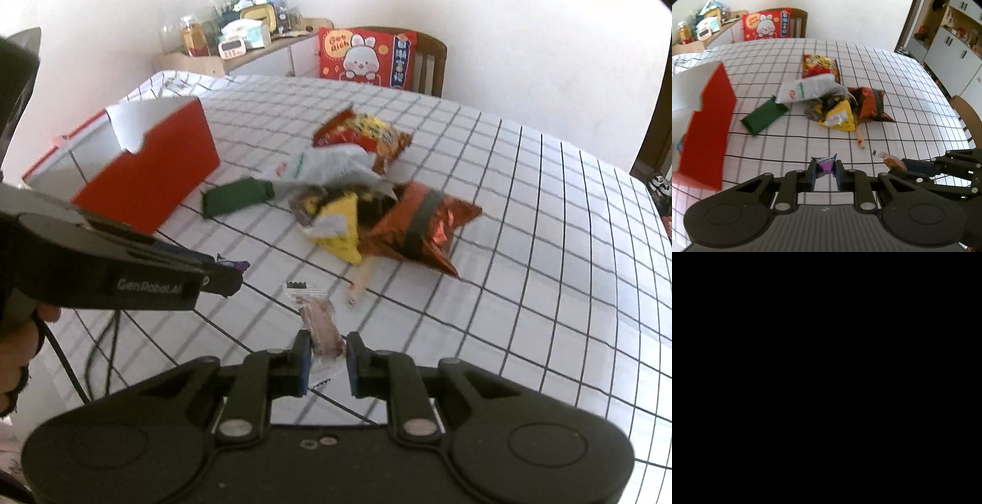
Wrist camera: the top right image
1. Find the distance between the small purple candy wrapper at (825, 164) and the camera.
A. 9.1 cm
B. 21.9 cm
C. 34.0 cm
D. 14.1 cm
D.
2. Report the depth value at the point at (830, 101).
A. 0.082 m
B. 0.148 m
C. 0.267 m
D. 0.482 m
C.
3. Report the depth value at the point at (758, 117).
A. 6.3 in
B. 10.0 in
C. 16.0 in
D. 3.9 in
B.
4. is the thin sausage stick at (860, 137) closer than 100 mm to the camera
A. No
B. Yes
A.
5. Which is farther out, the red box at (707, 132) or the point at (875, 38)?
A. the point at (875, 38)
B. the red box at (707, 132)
A.
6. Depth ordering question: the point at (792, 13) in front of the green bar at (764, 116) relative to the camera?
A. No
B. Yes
A.
